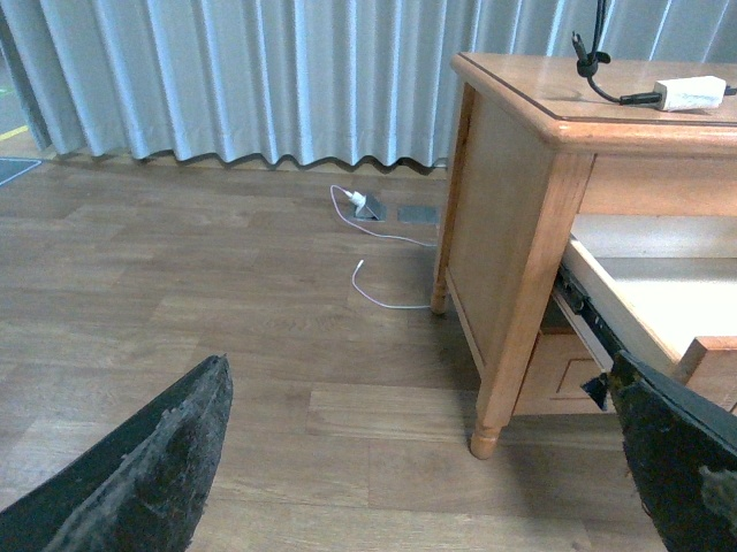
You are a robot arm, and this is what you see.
Prompt: If you measured from the camera, would the surface at (x=36, y=248) or the surface at (x=22, y=343) be closer?
Response: the surface at (x=22, y=343)

Prompt: How far does the camera sit from the surface at (x=202, y=64), in m? A rough figure will do.
Response: 1.49 meters

Prompt: In this photo, does the surface at (x=352, y=534) lie less than 1 meter from the point the shot was taken from?
Response: yes

Prompt: Distance from camera to the surface at (x=318, y=273): does it exceed 3 meters?
Response: no

Prompt: What distance is the surface at (x=111, y=409) from the camera at, in m? A rough figure will do.
Response: 0.76 meters

